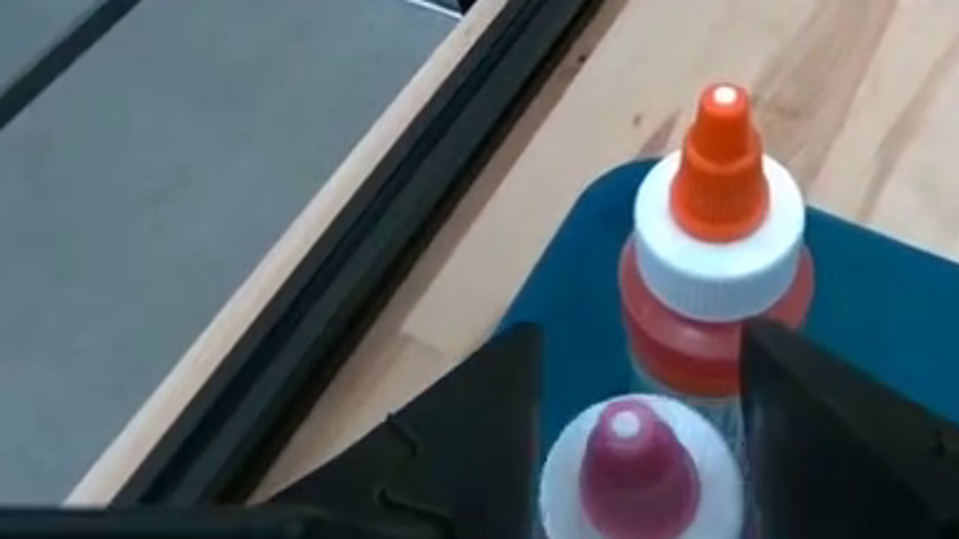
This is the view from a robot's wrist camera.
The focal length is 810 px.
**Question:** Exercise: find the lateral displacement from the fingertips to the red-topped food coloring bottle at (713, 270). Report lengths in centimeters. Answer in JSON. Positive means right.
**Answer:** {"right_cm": 1.1}

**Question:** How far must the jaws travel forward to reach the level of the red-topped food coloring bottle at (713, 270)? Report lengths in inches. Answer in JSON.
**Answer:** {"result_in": 0.6}

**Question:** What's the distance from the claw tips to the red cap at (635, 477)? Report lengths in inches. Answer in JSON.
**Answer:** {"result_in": 0.6}

